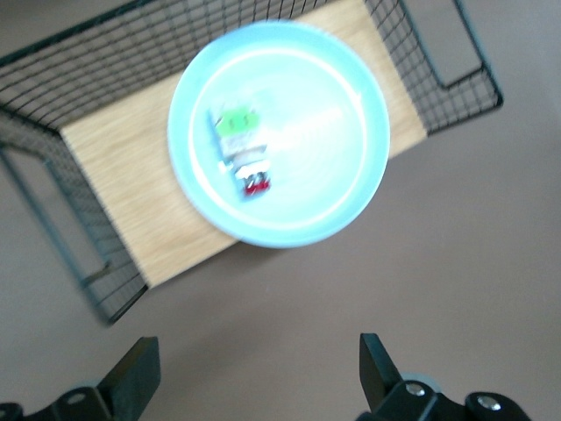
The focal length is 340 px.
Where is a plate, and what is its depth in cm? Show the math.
Location: (316, 98)
Opposite edges: (278, 21), (278, 247)
Apparent size = 247 - 21 = 226 px
Real size: about 18.9 cm
Distance from the camera = focal length * real size / apparent size = 340 * 18.9 / 226 = 28.4 cm
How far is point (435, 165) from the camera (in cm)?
49.5
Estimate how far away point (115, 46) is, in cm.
42.5
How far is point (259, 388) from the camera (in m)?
0.462
